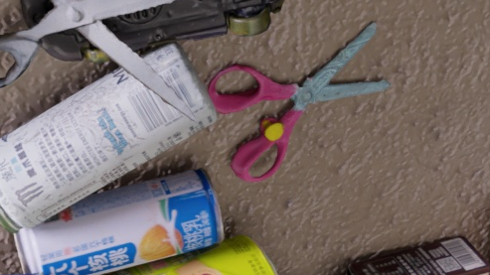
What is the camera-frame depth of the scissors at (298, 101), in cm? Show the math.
Opposite edges: (207, 85), (374, 34)
Actual span parallel to the image plane: about 11.4 cm
Span in pixels = sqrt((374 - 207)^2 + (85 - 34)^2) = 175 px
Focal length: about 910 px
Depth = focal length * actual span / span in pixels = 910 * 11.4 / 175 = 59.3 cm
